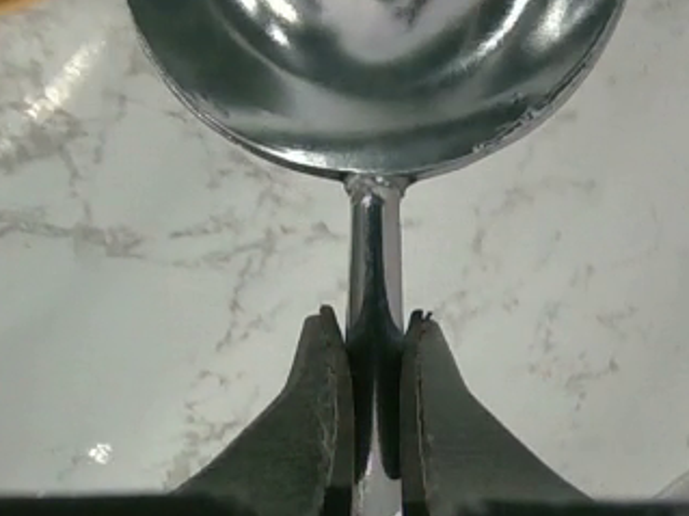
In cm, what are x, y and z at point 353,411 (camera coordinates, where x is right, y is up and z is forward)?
(0.1, -1.9, 10.7)

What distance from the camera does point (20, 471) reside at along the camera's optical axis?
1.163 ft

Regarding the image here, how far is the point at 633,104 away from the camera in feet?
1.004

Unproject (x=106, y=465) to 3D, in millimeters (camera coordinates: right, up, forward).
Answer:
(-98, -86, 359)

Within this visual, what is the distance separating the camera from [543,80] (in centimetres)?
11.4

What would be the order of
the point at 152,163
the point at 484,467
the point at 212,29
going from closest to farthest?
the point at 484,467, the point at 212,29, the point at 152,163

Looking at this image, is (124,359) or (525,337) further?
(525,337)

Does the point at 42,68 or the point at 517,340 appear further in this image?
the point at 517,340

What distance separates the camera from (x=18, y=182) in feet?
0.953

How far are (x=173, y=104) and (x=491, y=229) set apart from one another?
12.8 centimetres

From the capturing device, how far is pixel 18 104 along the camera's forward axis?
0.276m

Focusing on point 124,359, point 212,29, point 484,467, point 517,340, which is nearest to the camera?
point 484,467

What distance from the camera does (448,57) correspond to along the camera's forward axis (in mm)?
111

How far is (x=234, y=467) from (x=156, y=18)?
0.058 metres

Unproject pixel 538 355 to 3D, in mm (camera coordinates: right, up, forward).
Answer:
(84, -42, 361)

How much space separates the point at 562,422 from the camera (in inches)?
15.08

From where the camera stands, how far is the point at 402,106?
0.113 metres

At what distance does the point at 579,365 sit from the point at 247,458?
302 mm

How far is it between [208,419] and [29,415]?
0.069 metres

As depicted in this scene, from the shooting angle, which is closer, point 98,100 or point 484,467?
point 484,467

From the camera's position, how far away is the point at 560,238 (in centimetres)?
33.2

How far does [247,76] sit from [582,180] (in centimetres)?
23.3

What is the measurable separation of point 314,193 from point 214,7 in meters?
0.200
